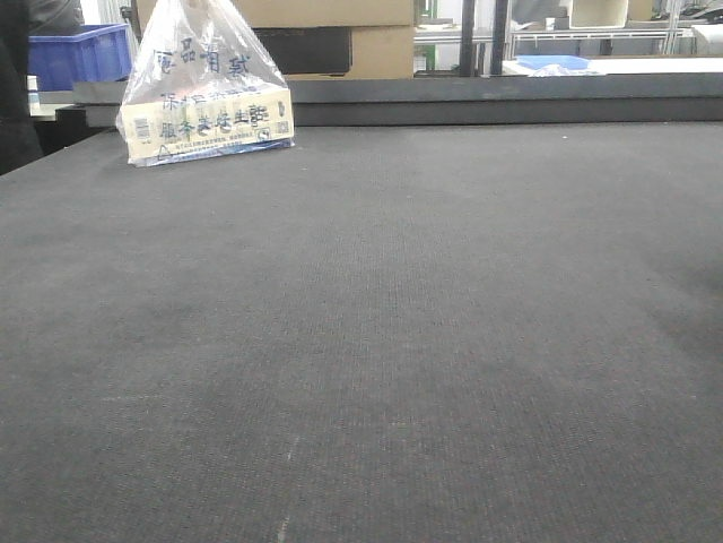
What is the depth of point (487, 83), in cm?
95.6
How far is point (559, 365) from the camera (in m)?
0.324
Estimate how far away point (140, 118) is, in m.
0.751
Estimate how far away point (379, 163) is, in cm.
74.7
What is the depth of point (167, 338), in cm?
35.7
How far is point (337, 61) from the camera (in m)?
0.994
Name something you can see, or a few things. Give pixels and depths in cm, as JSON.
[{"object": "clear plastic bag with box", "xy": [188, 96], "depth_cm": 76.7}, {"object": "large cardboard box", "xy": [382, 32], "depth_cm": 97.4}, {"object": "blue plastic crate", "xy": [96, 53], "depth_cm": 181.5}]
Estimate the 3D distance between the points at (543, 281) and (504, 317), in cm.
7.2
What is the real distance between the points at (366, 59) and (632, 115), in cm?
47.1
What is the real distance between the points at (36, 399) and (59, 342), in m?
0.061
